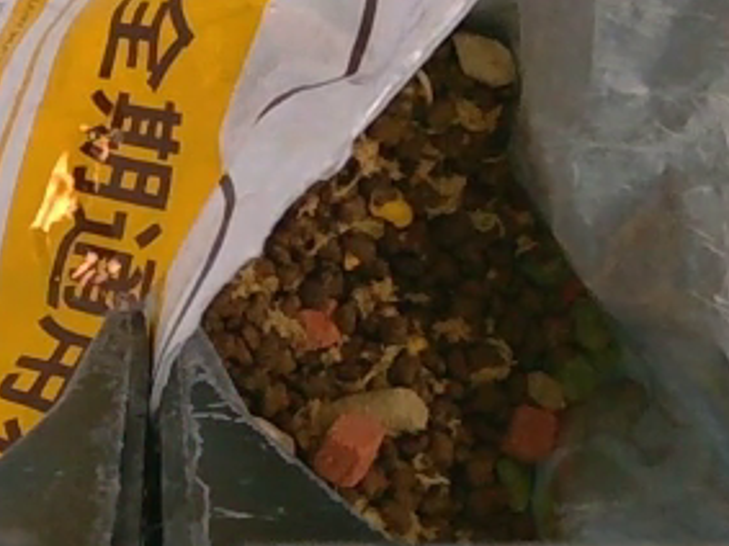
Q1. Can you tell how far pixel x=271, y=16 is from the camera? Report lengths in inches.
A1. about 5.8 inches

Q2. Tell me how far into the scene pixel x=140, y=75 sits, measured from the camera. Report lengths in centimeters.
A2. about 15.6 centimeters

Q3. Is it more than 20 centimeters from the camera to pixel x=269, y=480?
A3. no

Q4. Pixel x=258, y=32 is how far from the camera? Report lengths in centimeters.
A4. about 14.8 centimeters

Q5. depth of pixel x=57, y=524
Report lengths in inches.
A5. about 3.2 inches

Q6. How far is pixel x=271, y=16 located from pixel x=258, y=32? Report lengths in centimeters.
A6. about 0.3 centimeters

